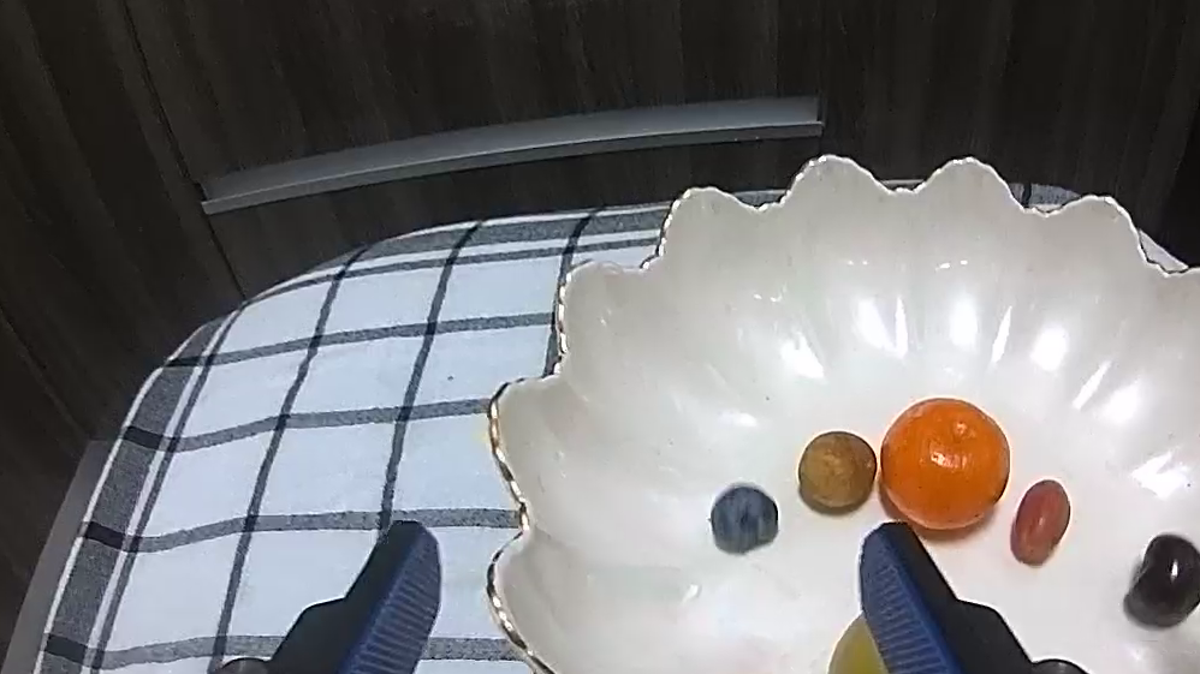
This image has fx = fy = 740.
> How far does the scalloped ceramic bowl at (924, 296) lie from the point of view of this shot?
It's about 29.7 centimetres away.
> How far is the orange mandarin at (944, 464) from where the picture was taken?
Close to 22.2 centimetres.
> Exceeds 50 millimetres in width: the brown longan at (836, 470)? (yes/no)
no
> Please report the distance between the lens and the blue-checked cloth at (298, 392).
About 31.5 centimetres.
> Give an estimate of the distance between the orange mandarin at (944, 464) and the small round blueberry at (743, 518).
Roughly 6.8 centimetres.
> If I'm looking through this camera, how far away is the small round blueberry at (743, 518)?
About 23.3 centimetres.
